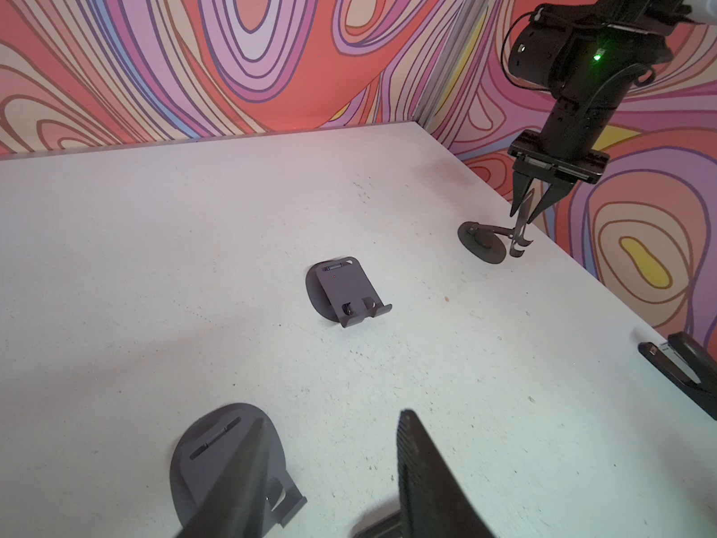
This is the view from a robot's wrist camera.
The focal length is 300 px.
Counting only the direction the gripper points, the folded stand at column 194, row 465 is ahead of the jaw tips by 6.9 centimeters.
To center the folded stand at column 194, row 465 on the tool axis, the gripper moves 9.2 centimeters left and 13.0 centimeters down.
